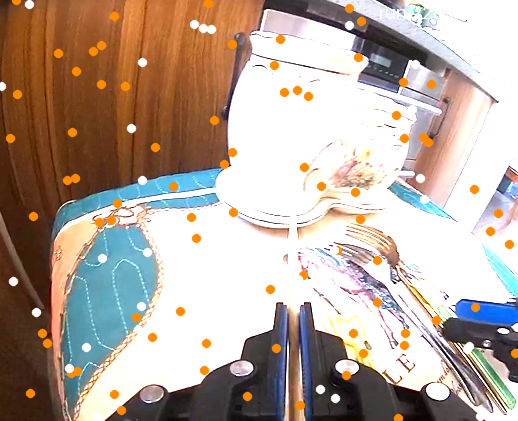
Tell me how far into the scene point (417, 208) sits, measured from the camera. Around 12.8 in.
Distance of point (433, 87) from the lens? Around 25.6 in.
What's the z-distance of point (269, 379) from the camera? Around 2.6 in.
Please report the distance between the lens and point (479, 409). Around 4.4 in.
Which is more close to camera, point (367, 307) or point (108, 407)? Point (108, 407).
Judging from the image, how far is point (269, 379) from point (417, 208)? Around 12.9 in.
